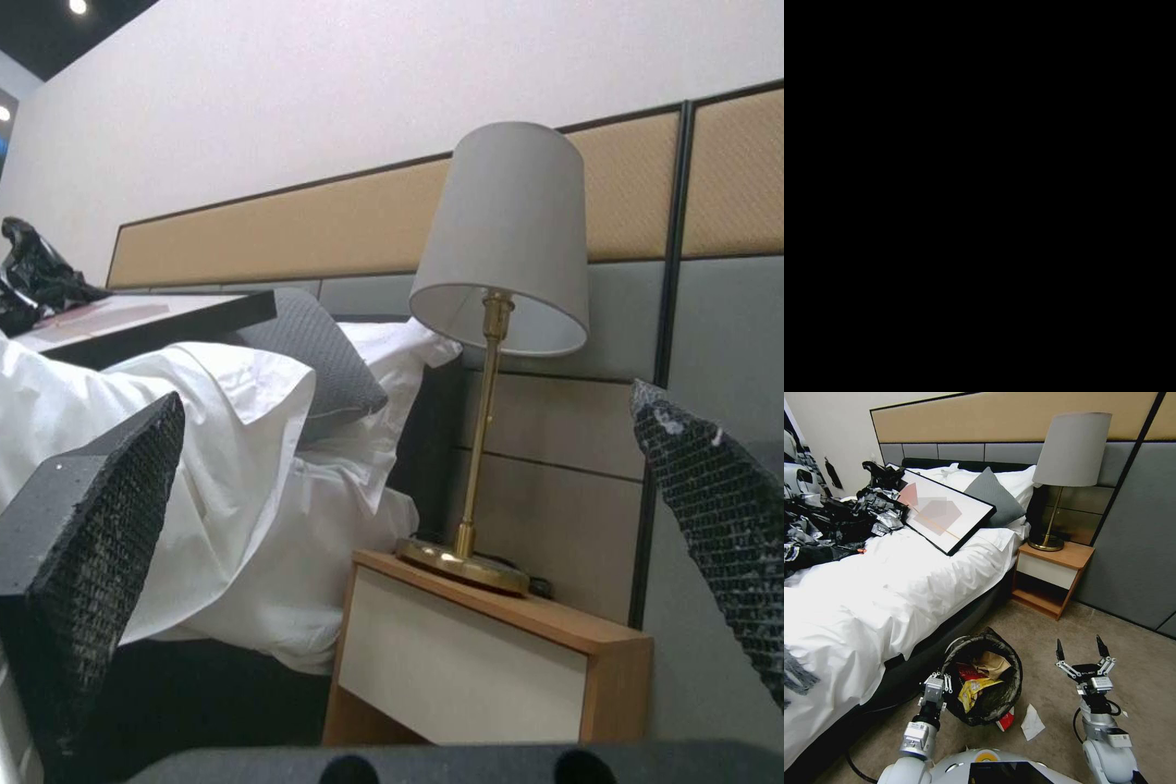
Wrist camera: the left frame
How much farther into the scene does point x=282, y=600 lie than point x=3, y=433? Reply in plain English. The gap is 32.3 centimetres.
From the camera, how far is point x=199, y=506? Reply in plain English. Estimated at 57.4 centimetres.
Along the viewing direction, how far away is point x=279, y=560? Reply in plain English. Its depth is about 76.7 centimetres.
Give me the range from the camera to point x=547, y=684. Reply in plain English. I'd say 68.1 centimetres.
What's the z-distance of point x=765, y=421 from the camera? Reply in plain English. About 77.0 centimetres.
